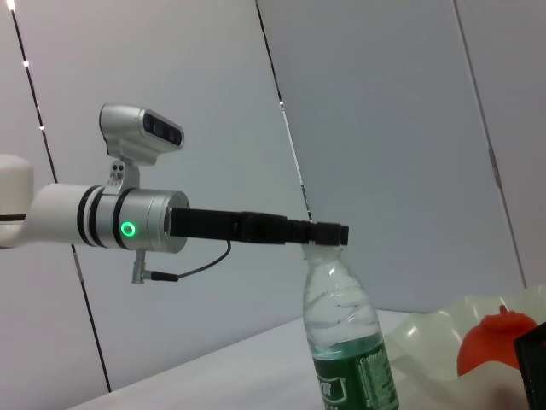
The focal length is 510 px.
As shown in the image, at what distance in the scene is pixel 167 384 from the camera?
2.425 feet

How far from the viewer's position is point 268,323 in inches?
36.22

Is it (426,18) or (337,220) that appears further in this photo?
(337,220)

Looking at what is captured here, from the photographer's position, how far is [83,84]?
2.703 ft

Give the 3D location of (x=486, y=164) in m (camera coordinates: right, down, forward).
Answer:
(0.250, -0.050, 0.626)

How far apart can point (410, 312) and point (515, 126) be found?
1.110 feet

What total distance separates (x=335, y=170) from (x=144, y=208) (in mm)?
504

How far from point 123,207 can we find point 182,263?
45.5 centimetres

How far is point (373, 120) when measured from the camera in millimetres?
774

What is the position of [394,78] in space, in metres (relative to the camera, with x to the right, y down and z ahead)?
(0.160, -0.177, 0.719)

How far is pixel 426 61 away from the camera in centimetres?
66.7

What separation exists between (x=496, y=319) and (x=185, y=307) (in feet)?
1.791

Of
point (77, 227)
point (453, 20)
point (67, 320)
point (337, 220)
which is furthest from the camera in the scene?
point (337, 220)

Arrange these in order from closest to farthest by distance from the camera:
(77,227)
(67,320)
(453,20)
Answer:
(77,227)
(453,20)
(67,320)

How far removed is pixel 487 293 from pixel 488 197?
128 mm

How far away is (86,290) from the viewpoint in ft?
2.642

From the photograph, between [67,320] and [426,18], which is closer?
[426,18]

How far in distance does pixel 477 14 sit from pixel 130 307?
642 millimetres

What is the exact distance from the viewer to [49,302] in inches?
30.70

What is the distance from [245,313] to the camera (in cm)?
90.6

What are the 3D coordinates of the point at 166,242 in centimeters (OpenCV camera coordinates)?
(-9.1, 3.0, 42.2)

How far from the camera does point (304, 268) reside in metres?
0.960

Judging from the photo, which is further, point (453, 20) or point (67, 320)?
point (67, 320)
